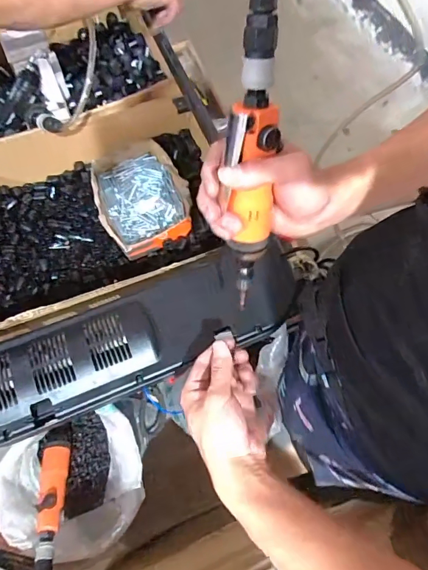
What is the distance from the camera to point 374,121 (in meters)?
1.90

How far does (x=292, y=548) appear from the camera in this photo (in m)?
0.35

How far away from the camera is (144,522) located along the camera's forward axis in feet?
2.72

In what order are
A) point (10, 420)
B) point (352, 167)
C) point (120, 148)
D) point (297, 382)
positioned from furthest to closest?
point (120, 148), point (297, 382), point (10, 420), point (352, 167)

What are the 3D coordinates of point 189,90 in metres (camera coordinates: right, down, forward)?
(-0.049, -0.372, 0.751)

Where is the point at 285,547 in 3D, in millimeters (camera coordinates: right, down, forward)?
(55, 209, 354)

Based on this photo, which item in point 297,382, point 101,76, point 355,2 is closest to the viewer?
point 297,382

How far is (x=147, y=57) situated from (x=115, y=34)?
0.402 feet

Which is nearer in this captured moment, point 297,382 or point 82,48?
point 297,382

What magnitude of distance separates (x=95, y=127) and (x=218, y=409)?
54.8 cm

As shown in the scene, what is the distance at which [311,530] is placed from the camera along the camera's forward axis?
357 mm

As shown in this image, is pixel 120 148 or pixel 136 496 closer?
pixel 136 496

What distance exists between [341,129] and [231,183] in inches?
70.59

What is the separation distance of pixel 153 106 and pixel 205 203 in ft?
1.54

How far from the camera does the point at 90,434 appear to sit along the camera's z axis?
2.405 feet

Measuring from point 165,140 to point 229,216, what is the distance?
19.26 inches

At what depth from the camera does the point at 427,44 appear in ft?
5.60

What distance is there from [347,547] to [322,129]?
1917mm

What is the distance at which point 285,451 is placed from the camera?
0.82 m

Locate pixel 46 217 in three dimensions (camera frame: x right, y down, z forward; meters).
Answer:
(-0.319, -0.132, 0.751)

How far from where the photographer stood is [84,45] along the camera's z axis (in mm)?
856

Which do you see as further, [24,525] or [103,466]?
[103,466]

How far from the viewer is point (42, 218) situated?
29.51 inches
